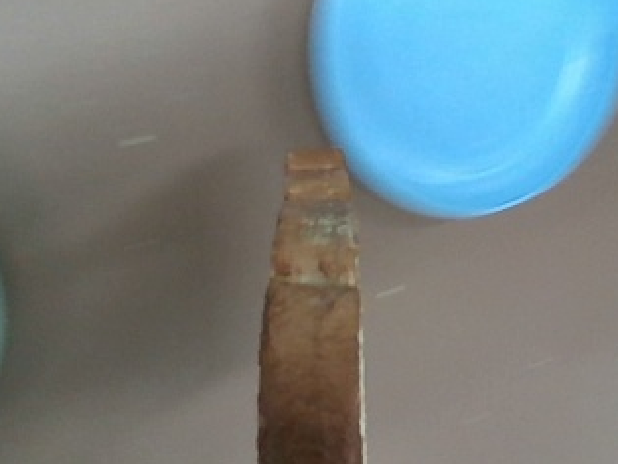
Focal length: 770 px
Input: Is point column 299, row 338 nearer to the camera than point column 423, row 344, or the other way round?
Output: point column 299, row 338
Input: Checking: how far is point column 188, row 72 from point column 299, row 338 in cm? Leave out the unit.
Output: 29.5
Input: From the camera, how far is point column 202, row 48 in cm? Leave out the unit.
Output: 40.4
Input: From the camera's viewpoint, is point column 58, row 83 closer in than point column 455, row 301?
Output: yes
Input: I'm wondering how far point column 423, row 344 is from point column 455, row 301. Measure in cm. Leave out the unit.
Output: 3.6
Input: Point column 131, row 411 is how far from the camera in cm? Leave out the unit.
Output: 44.9
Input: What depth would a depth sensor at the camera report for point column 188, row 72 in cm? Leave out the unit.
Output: 40.5
